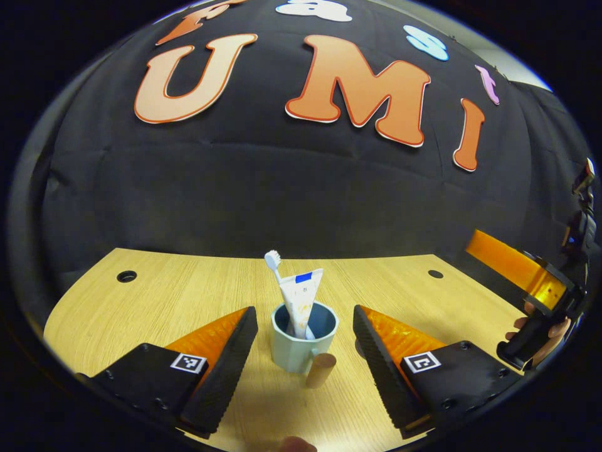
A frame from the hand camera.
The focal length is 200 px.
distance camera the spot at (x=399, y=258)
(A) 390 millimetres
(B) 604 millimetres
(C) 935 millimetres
B
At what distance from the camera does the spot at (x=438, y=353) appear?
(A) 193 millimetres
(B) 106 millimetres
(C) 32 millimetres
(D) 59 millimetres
D
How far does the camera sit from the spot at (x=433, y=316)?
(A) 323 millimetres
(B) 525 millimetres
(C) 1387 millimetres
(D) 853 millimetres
A
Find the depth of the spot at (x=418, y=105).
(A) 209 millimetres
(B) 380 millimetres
B
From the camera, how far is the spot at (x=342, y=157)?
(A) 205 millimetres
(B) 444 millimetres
B
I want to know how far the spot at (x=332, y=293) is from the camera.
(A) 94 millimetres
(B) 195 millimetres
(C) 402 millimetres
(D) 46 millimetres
C
